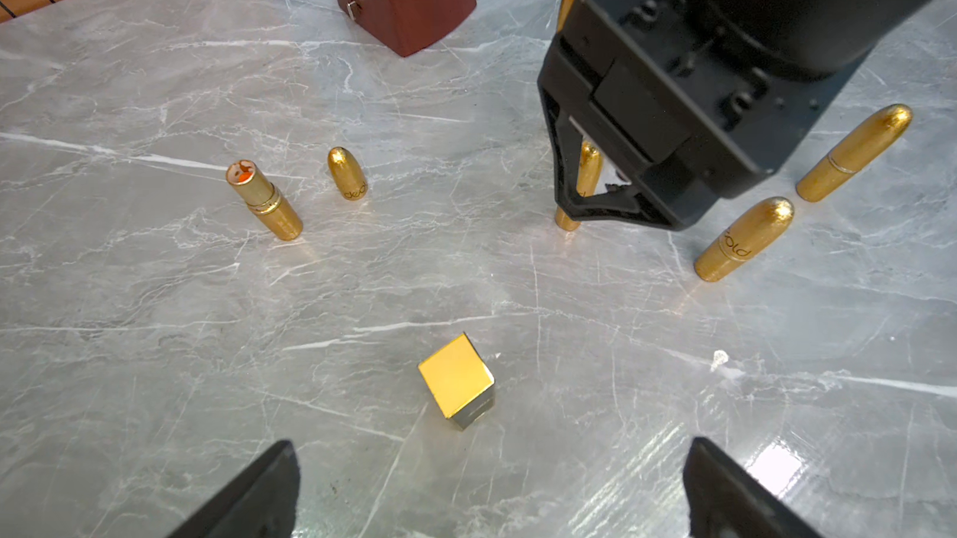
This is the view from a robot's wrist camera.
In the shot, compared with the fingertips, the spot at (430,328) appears higher.
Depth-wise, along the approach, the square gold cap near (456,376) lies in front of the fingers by 5 cm.
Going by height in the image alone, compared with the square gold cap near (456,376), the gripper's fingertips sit lower.
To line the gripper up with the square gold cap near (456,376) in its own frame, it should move 1 cm left and 3 cm down.
